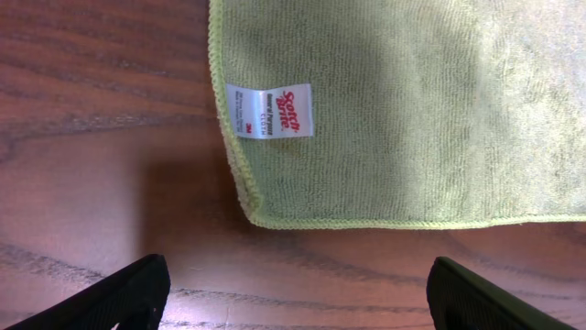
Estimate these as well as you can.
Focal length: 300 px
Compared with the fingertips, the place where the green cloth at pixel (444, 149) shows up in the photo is higher.
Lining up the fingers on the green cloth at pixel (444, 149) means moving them 0.077m to the right and 0.013m up.
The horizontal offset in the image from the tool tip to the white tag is 0.010m to the left.
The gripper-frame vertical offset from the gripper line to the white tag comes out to 0.036m up.
